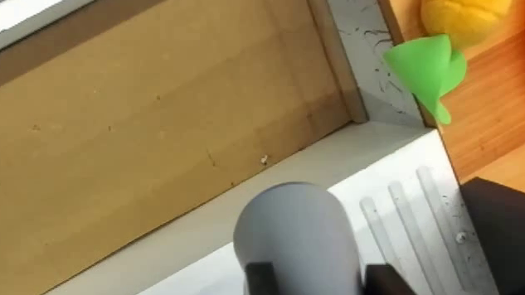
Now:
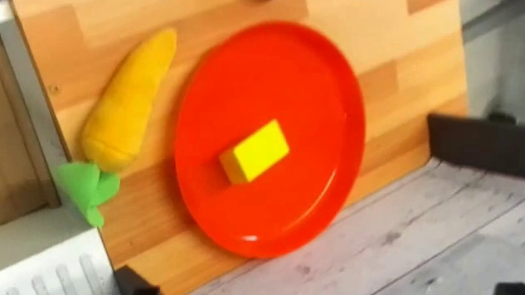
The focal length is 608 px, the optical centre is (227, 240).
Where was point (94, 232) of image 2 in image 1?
[433, 136]
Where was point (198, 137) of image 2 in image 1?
out of view
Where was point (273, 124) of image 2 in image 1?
out of view
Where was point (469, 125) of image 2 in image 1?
out of view
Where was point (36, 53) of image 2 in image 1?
out of view
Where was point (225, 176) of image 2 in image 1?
out of view
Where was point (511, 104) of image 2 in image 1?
out of view
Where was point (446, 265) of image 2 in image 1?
out of view
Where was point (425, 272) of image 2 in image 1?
out of view
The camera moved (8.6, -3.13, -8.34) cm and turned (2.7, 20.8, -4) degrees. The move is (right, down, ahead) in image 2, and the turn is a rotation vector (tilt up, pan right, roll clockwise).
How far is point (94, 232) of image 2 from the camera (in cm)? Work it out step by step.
Match in image 1: (433, 136)
Lens distortion: small
With the camera's turn undone = (433, 136) rotated by (-2.7, -20.8, 4) degrees = (210, 177)
Disparity in x = 210 - 94 = 116 px
Pixels from centre = 210 - 227 = -17 px
Depth = (focal length * move right - pixels from centre * move ahead) / disparity = (608 * 8.6 - (-17) * (-8.34)) / 116 = (5228.8 - 141.78) / 116 = 5087.02 / 116 = 43.9 cm
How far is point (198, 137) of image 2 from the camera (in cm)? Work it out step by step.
Match in image 1: out of view, so can't triangulate
Depth by eye ~ 44.7 cm
